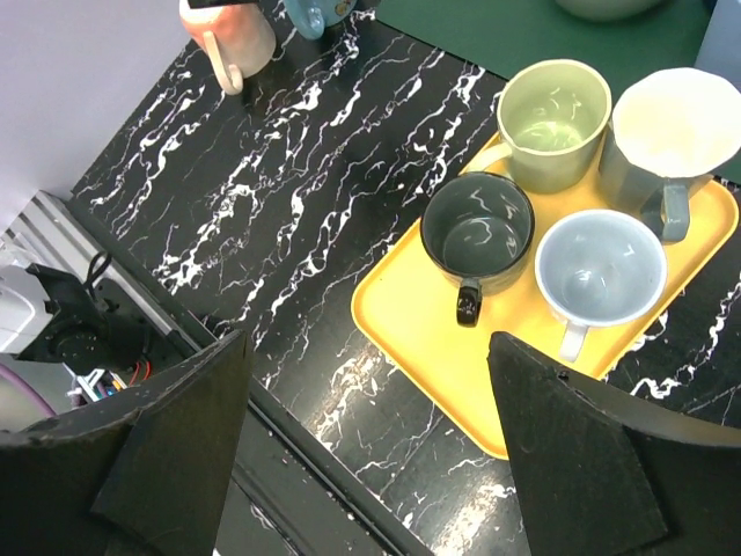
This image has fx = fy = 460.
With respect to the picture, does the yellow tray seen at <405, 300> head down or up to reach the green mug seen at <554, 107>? Up.
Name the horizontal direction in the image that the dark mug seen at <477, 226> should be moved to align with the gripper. Left.
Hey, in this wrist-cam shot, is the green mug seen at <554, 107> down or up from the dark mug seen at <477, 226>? Up.
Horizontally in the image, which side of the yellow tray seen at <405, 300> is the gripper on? Left.
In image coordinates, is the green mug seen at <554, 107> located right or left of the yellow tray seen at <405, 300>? Right.
